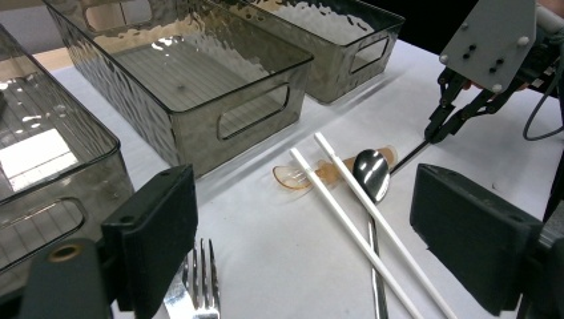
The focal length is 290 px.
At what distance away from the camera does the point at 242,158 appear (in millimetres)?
278

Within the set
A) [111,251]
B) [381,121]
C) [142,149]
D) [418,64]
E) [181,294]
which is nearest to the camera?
[111,251]

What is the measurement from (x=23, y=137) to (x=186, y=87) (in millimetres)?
164

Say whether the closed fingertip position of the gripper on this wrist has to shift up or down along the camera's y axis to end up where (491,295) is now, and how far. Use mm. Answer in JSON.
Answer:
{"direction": "down", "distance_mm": 25}

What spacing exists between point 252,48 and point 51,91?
0.649ft

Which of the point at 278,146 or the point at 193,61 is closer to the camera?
the point at 278,146

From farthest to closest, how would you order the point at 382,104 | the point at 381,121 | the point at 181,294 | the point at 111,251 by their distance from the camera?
the point at 382,104, the point at 381,121, the point at 181,294, the point at 111,251

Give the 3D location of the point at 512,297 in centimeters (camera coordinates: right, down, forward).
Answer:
(5.2, 3.1, 6.5)

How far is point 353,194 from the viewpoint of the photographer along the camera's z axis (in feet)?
0.86

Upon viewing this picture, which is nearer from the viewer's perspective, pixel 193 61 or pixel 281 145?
pixel 281 145

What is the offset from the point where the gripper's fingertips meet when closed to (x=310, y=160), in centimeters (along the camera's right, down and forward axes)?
(1.9, -0.7, 17.4)

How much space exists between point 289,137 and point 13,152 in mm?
250

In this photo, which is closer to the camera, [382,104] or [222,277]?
[222,277]

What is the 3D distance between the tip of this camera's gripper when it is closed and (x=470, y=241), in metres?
0.06

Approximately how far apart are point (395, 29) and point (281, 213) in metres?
0.30

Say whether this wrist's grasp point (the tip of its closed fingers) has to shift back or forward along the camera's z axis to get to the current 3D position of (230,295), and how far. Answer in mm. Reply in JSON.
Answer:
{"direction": "forward", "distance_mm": 77}

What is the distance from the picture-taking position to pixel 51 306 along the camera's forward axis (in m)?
0.05

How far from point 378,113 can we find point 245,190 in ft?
0.66

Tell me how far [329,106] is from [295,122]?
0.06 metres

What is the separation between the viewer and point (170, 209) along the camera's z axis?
0.254ft

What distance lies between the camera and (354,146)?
30.9 cm

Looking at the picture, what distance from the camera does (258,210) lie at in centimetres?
24.0

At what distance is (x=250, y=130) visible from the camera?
0.27 m

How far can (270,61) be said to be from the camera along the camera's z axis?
1.061 feet

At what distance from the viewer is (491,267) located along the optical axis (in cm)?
6.7

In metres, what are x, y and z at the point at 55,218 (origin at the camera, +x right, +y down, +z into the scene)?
(-0.169, 0.044, 0.213)

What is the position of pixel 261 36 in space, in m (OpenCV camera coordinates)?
(-0.022, -0.135, 0.314)
